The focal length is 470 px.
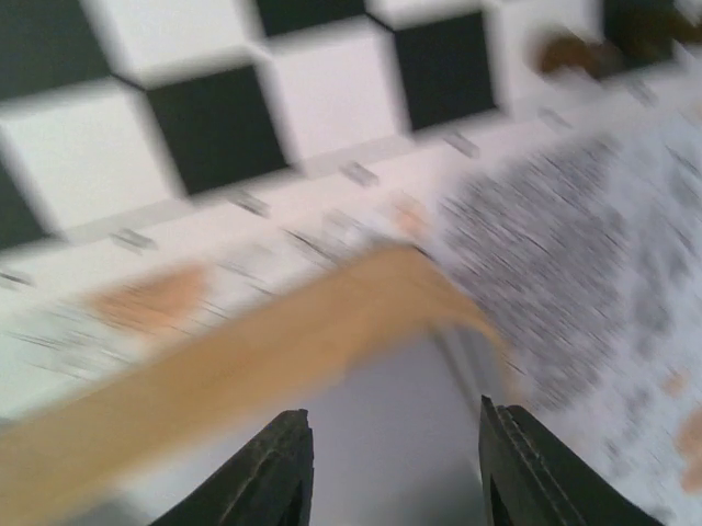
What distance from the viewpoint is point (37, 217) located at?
14.6 centimetres

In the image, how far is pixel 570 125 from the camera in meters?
0.167

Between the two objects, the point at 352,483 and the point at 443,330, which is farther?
the point at 352,483

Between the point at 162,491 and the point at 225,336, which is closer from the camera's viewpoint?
the point at 225,336

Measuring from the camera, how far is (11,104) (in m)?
0.134

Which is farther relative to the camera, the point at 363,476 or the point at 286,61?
the point at 363,476

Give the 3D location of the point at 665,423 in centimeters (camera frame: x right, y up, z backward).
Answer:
(17.7, -9.1, -24.7)

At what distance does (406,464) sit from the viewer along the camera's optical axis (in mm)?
216

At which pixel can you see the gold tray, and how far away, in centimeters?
[259, 351], 17.3 centimeters

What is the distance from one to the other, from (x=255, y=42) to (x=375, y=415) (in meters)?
0.149

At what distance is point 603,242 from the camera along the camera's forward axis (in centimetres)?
19.1

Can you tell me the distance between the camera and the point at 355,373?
0.191 metres

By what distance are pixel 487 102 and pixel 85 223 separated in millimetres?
134

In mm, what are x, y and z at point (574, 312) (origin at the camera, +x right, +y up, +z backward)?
(101, -22, -202)

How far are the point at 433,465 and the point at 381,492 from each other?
0.028m

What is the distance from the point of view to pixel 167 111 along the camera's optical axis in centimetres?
14.1

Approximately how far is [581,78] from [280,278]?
0.129m

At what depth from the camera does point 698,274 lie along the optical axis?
0.209 metres
